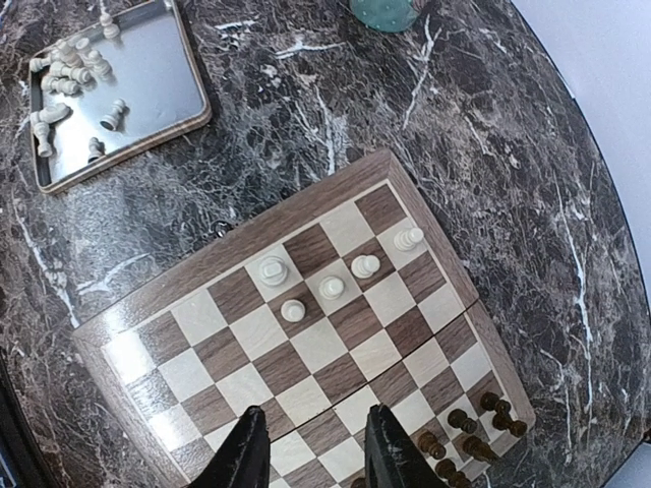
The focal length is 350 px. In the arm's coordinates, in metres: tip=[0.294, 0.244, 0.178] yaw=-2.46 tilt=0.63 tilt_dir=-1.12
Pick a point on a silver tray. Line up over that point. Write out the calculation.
Silver tray: at (157, 78)
Spot straight below the gripper: (285, 353)
Offset right in the image ≈ -0.122 m
Offset up in the image ≈ 0.230 m
Image right, in the arm's axes = (cos(yaw), sin(yaw)) = (cos(-2.46), sin(-2.46)) = (-0.777, -0.630)
Image up, in the arm's axes = (-sin(yaw), cos(yaw)) = (0.630, -0.777)
Move = offset right × image right + offset up × image up = -0.122 × (-0.777, -0.630) + 0.230 × (0.630, -0.777) = (0.240, -0.102) m
New position = tip + move = (0.294, 0.244) + (0.240, -0.102) = (0.534, 0.142) m
Length of the move = √(0.240² + (-0.102)²) = 0.261 m
Lined up before the move (within 0.02 m)? 0.261 ≥ 0.02, so no
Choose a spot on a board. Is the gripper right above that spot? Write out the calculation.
Board: at (199, 346)
Spot straight below the gripper: (285, 353)
Offset right in the image ≈ -0.060 m
Offset up in the image ≈ 0.004 m
Image right, in the arm's axes = (cos(yaw), sin(yaw)) = (cos(-2.46), sin(-2.46)) = (-0.777, -0.630)
Image up, in the arm's axes = (-sin(yaw), cos(yaw)) = (0.630, -0.777)
Move = offset right × image right + offset up × image up = -0.060 × (-0.777, -0.630) + 0.004 × (0.630, -0.777) = (0.049, 0.035) m
New position = tip + move = (0.294, 0.244) + (0.049, 0.035) = (0.343, 0.279) m
Length of the move = √(0.049² + 0.035²) = 0.060 m
Lined up (within 0.02 m)? 0.060 ≥ 0.02, so no
